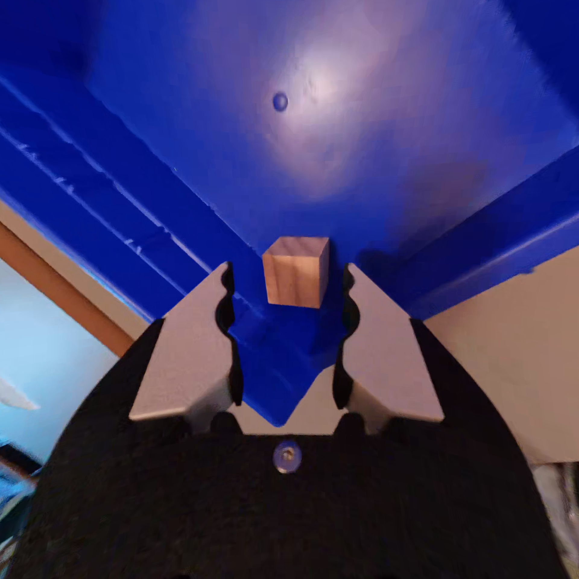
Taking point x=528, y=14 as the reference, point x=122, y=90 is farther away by 72 mm.
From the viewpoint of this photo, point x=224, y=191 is 190 mm away.
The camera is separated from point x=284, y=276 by 164 mm.
